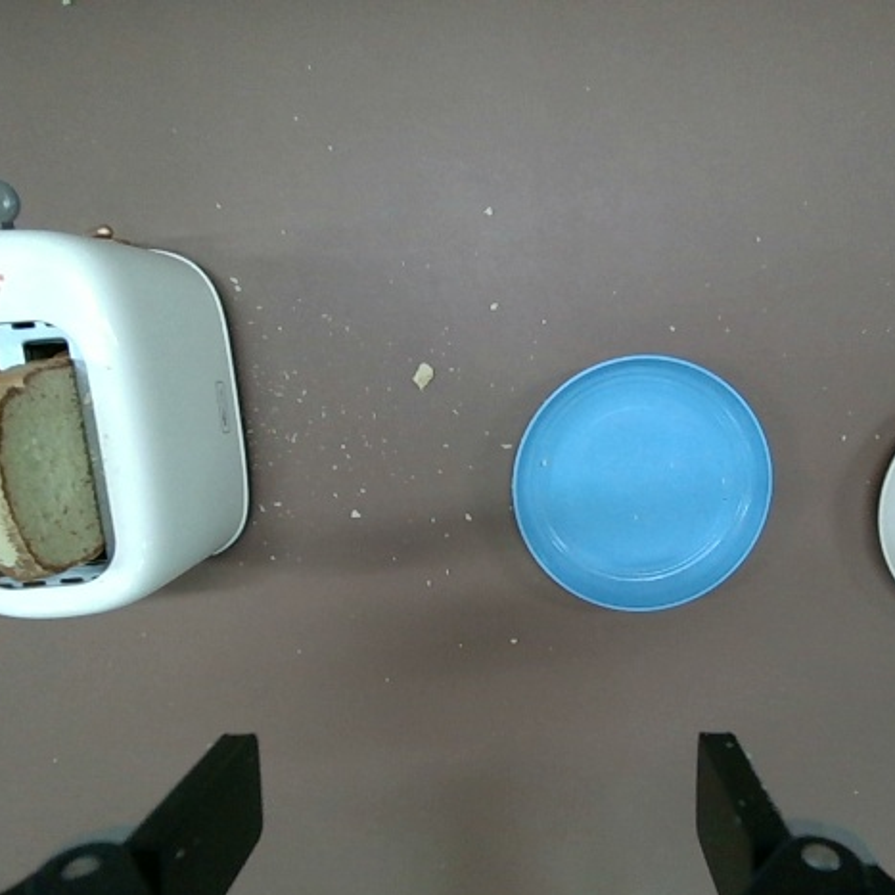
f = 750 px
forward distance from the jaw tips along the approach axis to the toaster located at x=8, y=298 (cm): 24.7
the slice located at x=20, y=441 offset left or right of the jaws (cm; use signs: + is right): -23.6
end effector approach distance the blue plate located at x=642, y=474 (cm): 42.0
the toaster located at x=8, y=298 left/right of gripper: left
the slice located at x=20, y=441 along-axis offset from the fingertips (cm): 19.8
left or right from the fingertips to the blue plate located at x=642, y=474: right
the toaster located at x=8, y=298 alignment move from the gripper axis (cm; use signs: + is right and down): [-27.2, -13.3]
